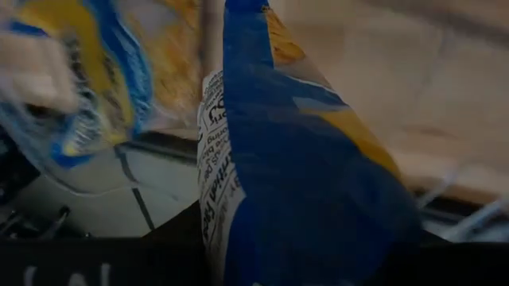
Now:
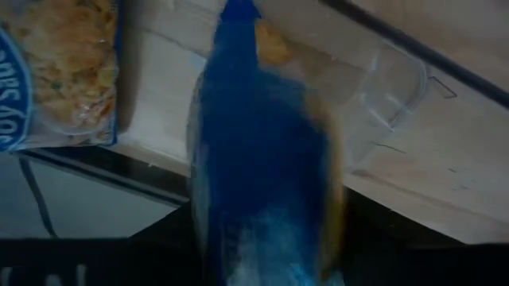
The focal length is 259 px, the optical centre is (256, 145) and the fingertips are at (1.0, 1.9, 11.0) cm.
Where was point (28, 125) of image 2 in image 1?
[151, 112]
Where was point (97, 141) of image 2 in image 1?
[187, 122]
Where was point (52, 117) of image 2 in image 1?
[163, 106]
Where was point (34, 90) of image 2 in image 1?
[154, 88]
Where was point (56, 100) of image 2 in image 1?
[165, 93]
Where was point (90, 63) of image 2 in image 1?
[183, 67]
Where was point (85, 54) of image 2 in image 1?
[181, 59]
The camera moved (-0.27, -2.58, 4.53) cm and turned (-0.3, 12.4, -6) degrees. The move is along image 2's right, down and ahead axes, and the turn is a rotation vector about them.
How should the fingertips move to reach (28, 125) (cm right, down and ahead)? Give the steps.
Match in image 1: (151, 112)
Lens distortion: small
Corrected for the turn = (151, 112) rotated by (0.3, -12.4, 6) degrees = (83, 91)
Disparity in x = 83 − 28 = 55 px
Pixels from centre = 83 − 256 = -173 px
Depth = (focal length × move right − pixels from centre × move ahead) / disparity = (259 × (-0.27) − (-173) × 4.53) / 55 = (-69.93 − (-783.69)) / 55 = 713.76 / 55 = 13.0 cm
Right of the camera ≈ -11.6 cm
Down from the camera ≈ -1.1 cm
From the fingertips = (right, down, depth) − fingertips = (-11.6, -1.1, 13.0) − (1.0, 1.9, 11.0) = (-12.6, -3.0, 2.0) cm
Between the fingers? no
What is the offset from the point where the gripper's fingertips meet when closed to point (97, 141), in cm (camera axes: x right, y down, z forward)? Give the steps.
Match in image 1: (187, 122)
Lens distortion: small
Corrected for the turn = (187, 122) rotated by (0.3, -12.4, 6) degrees = (126, 108)
Disparity in y = 108 − 141 = -33 px
Pixels from centre = 108 − 145 = -37 px
Depth = (focal length × move down − pixels from centre × move ahead) / disparity = (259 × (-2.58) − (-37) × 4.53) / (-33) = (-668.22 − (-167.61)) / (-33) = -500.61 / (-33) = 15.2 cm
Right of the camera = (x − centre x) × depth / focal length = (97 − 256) × 15.2 / 259 = -9.3 cm
Down from the camera = (y − centre y) × depth / focal length = (141 − 145) × 15.2 / 259 = -0.2 cm
From the fingertips = (right, down, depth) − fingertips = (-9.3, -0.2, 15.2) − (1.0, 1.9, 11.0) = (-10.3, -2.1, 4.2) cm
Between the fingers? no
